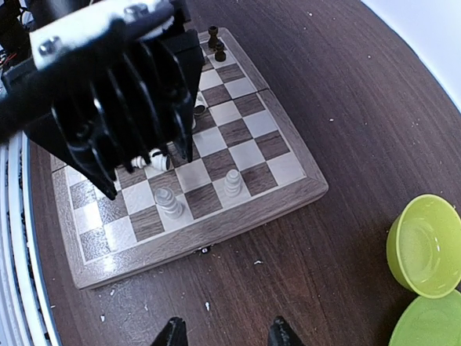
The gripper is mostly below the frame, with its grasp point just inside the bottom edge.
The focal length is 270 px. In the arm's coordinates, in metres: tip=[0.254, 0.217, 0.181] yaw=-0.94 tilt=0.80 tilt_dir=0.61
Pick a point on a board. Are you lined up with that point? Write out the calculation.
Board: pixel (122, 237)
Spot straight below the gripper: (224, 305)
Offset right in the image ≈ -0.100 m
Offset up in the image ≈ 0.066 m
Image right, in the arm's axes = (cos(yaw), sin(yaw)) = (cos(-0.94), sin(-0.94)) = (0.590, -0.808)
Image up, in the arm's axes = (-sin(yaw), cos(yaw)) = (0.808, 0.590)
Move = offset right · image right + offset up · image up = -0.100 · (0.590, -0.808) + 0.066 · (0.808, 0.590) = (-0.006, 0.120) m
Target = tip + move = (0.254, 0.217) + (-0.006, 0.120) = (0.248, 0.337) m
Distance to move = √((-0.006)² + 0.120²) = 0.120 m
Lined up (within 0.02 m)? 0.120 ≥ 0.02, so no
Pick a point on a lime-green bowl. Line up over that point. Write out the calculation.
Lime-green bowl: pixel (426, 239)
Spot straight below the gripper: (224, 305)
Offset right in the image ≈ 0.248 m
Offset up in the image ≈ 0.048 m
Image right, in the arm's axes = (cos(yaw), sin(yaw)) = (cos(-0.94), sin(-0.94)) = (0.590, -0.808)
Image up, in the arm's axes = (-sin(yaw), cos(yaw)) = (0.808, 0.590)
Move = offset right · image right + offset up · image up = 0.248 · (0.590, -0.808) + 0.048 · (0.808, 0.590) = (0.185, -0.172) m
Target = tip + move = (0.254, 0.217) + (0.185, -0.172) = (0.439, 0.045) m
Distance to move = √(0.185² + (-0.172)²) = 0.253 m
Lined up before the move (within 0.02 m)? 0.253 ≥ 0.02, so no
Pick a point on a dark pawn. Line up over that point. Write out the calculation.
Dark pawn: pixel (220, 55)
Spot straight below the gripper: (224, 305)
Offset right in the image ≈ 0.001 m
Offset up in the image ≈ 0.300 m
Image right, in the arm's axes = (cos(yaw), sin(yaw)) = (cos(-0.94), sin(-0.94)) = (0.590, -0.808)
Image up, in the arm's axes = (-sin(yaw), cos(yaw)) = (0.808, 0.590)
Move = offset right · image right + offset up · image up = 0.001 · (0.590, -0.808) + 0.300 · (0.808, 0.590) = (0.243, 0.176) m
Target = tip + move = (0.254, 0.217) + (0.243, 0.176) = (0.497, 0.393) m
Distance to move = √(0.243² + 0.176²) = 0.300 m
Lined up before the move (within 0.02 m)? 0.300 ≥ 0.02, so no
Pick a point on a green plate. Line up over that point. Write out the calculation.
Green plate: pixel (430, 340)
Spot straight below the gripper: (224, 305)
Offset right in the image ≈ 0.252 m
Offset up in the image ≈ -0.081 m
Image right, in the arm's axes = (cos(yaw), sin(yaw)) = (cos(-0.94), sin(-0.94)) = (0.590, -0.808)
Image up, in the arm's axes = (-sin(yaw), cos(yaw)) = (0.808, 0.590)
Move = offset right · image right + offset up · image up = 0.252 · (0.590, -0.808) + (-0.081) · (0.808, 0.590) = (0.083, -0.251) m
Target = tip + move = (0.254, 0.217) + (0.083, -0.251) = (0.337, -0.034) m
Distance to move = √(0.083² + (-0.251)²) = 0.264 m
Lined up before the move (within 0.02 m)? 0.264 ≥ 0.02, so no
